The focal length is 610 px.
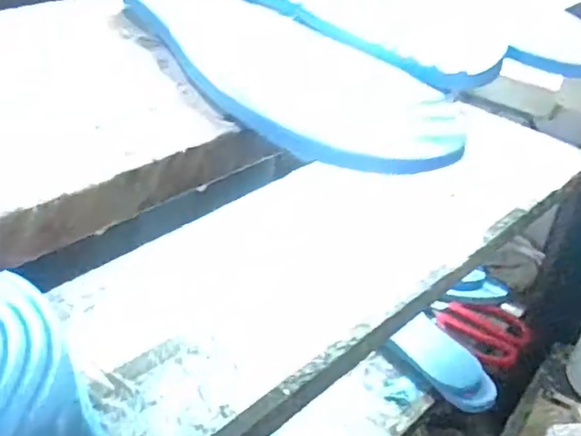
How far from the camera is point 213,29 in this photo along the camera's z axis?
34.4 cm

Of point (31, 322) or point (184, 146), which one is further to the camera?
point (31, 322)

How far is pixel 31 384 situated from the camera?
0.345 m

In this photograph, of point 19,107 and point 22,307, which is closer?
point 19,107

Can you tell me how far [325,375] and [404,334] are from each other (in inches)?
11.60

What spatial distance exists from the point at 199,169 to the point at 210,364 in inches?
8.30

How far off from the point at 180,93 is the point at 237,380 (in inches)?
8.24

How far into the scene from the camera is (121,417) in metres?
0.369

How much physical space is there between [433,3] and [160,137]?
0.876 ft

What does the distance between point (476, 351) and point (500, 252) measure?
157 millimetres

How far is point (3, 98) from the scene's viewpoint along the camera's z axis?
0.246 m

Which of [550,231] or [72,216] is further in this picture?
[550,231]

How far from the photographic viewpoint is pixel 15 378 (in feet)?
1.139

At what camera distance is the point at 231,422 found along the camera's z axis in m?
0.366

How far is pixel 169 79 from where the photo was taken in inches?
10.73

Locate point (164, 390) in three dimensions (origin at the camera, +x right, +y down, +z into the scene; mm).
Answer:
(-81, 111, 390)

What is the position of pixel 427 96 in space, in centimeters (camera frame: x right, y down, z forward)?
(5.9, -5.3, 26.5)

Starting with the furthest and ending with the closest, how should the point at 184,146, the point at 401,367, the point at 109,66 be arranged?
the point at 401,367, the point at 109,66, the point at 184,146

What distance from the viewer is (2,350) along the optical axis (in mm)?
360

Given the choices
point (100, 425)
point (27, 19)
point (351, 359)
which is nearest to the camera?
point (27, 19)

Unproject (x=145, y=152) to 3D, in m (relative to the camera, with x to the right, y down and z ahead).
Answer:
(-0.053, -0.024, 0.221)

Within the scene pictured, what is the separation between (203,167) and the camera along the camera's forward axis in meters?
0.238

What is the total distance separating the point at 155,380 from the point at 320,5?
0.929 ft
